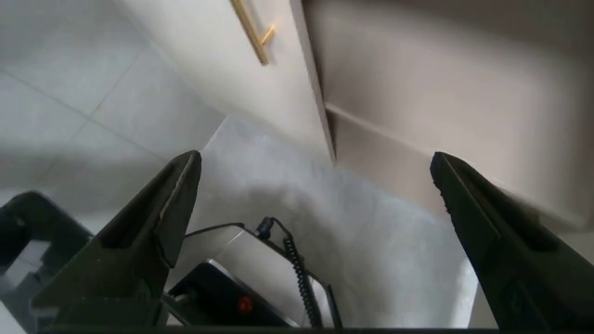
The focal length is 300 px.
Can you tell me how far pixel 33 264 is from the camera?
0.488 m

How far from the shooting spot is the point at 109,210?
82.1 cm

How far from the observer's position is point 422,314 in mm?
708

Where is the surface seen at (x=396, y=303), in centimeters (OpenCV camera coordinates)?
(24.6, 33.6, 73.0)

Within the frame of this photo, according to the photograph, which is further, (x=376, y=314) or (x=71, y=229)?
(x=376, y=314)

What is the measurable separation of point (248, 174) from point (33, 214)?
0.523 metres

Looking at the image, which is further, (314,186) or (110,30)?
(314,186)

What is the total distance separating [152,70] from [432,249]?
32.68 inches

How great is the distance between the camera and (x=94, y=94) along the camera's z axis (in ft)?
2.151

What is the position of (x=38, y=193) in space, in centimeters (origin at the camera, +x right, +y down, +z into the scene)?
(-47.8, 5.3, 55.8)

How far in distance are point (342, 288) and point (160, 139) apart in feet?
2.130

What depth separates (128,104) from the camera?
2.420ft

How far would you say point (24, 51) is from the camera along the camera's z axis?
1.711ft

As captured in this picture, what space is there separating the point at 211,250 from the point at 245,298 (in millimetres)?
132

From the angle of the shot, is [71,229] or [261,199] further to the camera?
[261,199]

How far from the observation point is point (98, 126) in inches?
27.57

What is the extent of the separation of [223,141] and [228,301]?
514 mm

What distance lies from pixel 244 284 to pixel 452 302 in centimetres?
48.7

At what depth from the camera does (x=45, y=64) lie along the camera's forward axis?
0.556 m

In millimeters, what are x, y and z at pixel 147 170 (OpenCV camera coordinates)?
(-428, 14, 872)

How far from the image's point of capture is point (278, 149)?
943mm
